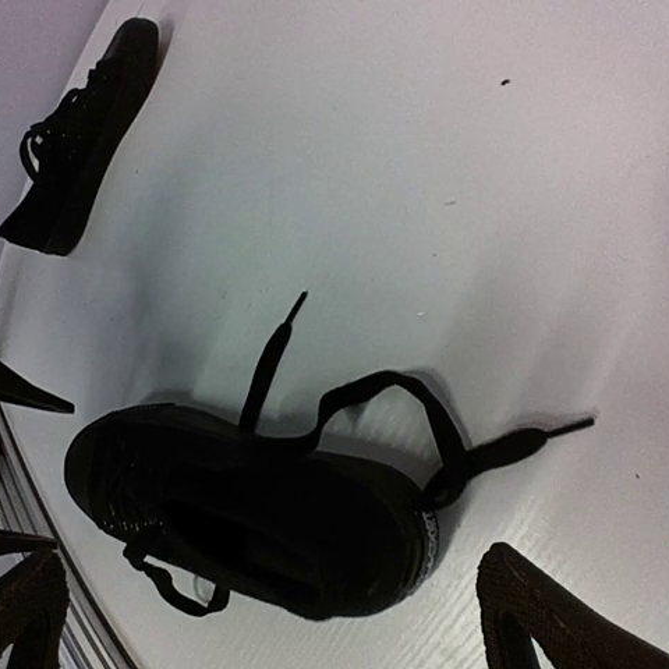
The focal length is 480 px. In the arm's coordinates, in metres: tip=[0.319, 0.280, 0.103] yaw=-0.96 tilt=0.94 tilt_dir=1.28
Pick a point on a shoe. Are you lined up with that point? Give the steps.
Shoe: at (74, 145)
Where the gripper would land if lowered vertically: (454, 508)
Gap right in the picture ≈ -0.293 m
Gap up in the picture ≈ 0.284 m
Picture right, in the arm's axes = (cos(yaw), sin(yaw)) = (cos(-0.96), sin(-0.96)) = (0.574, -0.819)
Picture up, in the arm's axes = (-sin(yaw), cos(yaw)) = (0.819, 0.574)
Move = gap right × picture right + gap up × picture up = -0.293 × (0.574, -0.819) + 0.284 × (0.819, 0.574) = (0.064, 0.403) m
Target = tip + move = (0.319, 0.280) + (0.064, 0.403) = (0.383, 0.683) m
Distance to move = √(0.064² + 0.403²) = 0.408 m
Lined up (within 0.02 m)? 0.408 ≥ 0.02, so no
